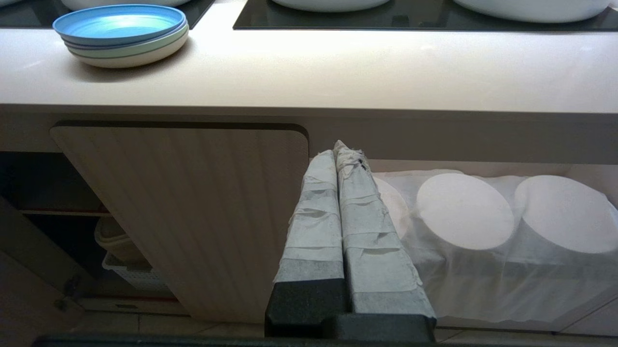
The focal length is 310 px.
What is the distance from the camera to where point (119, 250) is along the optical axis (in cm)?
89.9

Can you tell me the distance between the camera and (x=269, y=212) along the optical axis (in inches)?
22.67

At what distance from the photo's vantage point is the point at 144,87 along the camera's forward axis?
1.485 feet

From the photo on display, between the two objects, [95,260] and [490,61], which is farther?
[95,260]

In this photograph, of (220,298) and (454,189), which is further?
(220,298)

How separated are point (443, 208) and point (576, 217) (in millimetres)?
335

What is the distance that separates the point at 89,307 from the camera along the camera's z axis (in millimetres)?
1054

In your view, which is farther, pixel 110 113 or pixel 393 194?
pixel 393 194

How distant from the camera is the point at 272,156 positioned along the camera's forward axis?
474 millimetres

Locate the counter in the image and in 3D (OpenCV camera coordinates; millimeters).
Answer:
(338, 72), at (43, -154, 470)

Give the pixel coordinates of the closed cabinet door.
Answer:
[192, 211]

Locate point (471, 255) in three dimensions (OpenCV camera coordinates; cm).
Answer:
(36.7, 18.5, 69.7)

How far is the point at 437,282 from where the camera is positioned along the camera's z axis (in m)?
0.73

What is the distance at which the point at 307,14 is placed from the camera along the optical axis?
2.119 ft

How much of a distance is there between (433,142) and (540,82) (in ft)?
0.60

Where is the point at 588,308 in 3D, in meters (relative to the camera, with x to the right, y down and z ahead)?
(0.804, 0.388, 0.878)

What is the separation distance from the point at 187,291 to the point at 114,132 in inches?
22.24

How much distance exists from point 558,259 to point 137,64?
3.166 ft

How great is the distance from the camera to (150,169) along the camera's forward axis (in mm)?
515
